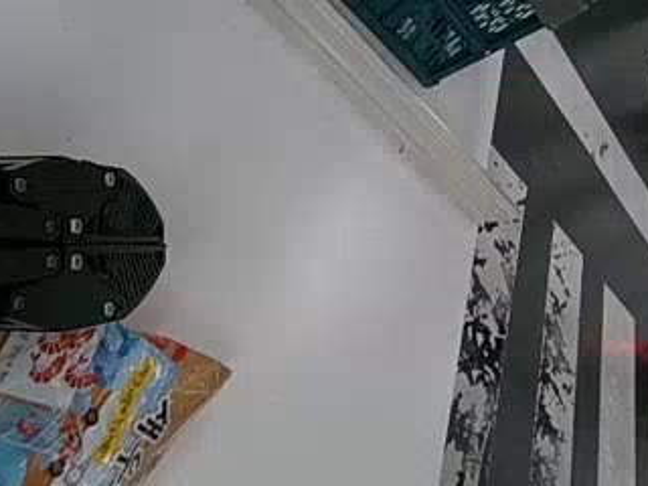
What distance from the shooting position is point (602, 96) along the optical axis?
3533 millimetres

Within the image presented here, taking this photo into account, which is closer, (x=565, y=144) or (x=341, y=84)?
(x=341, y=84)

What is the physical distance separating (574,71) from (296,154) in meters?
3.55

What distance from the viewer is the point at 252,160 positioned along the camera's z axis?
313 millimetres

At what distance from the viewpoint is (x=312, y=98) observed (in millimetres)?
362

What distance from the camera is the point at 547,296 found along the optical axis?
233.6 cm

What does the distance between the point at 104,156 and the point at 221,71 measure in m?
0.11

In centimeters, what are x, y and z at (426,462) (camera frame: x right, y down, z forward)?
(8.7, 18.9, 38.3)

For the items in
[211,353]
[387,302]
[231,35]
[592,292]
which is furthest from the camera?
[592,292]

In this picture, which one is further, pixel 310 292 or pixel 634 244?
pixel 634 244

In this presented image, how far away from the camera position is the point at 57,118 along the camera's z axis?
0.761 ft

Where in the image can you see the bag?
(67, 403)

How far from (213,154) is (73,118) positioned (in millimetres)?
86

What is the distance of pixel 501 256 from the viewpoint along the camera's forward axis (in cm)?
207.9

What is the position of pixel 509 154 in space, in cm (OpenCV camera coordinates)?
(94.8, -45.5, 230.7)

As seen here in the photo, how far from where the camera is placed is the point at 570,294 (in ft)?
8.31

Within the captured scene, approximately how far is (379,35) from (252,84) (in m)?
0.17

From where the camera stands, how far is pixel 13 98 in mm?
219
